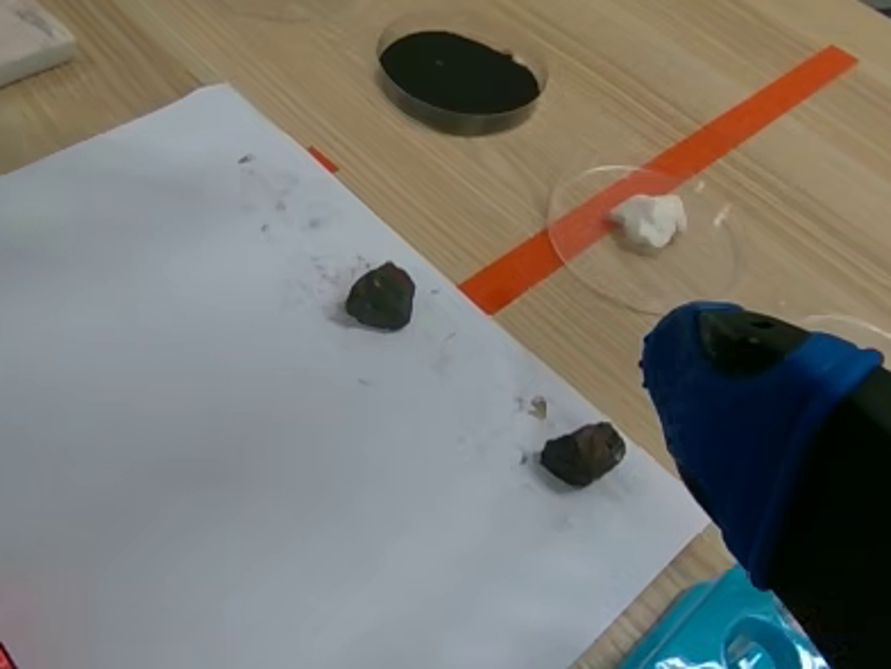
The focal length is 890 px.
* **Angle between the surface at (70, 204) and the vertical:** 89°
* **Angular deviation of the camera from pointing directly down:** 38°
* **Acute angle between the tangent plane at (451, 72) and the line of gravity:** 88°
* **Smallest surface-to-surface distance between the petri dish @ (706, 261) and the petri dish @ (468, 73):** 38 millimetres
